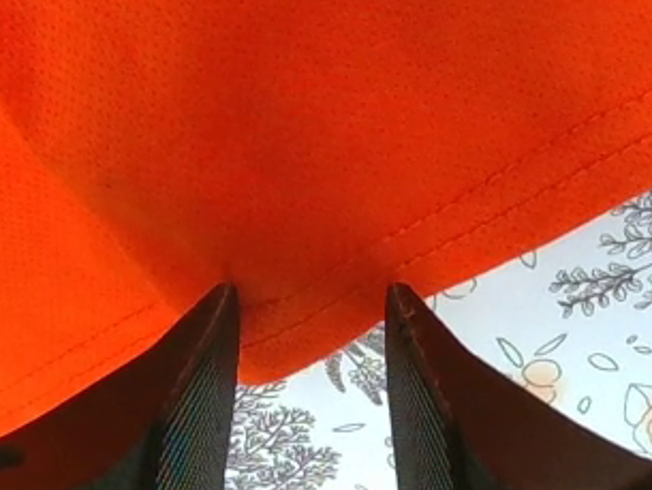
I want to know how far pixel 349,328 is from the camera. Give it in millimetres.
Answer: That's 166 millimetres.
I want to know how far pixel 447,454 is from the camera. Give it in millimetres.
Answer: That's 80 millimetres.
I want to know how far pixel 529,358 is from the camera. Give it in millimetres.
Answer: That's 195 millimetres.
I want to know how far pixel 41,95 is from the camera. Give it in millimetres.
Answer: That's 141 millimetres.
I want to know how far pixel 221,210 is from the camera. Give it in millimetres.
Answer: That's 154 millimetres.
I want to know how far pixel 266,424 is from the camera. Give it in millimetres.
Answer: That's 206 millimetres.
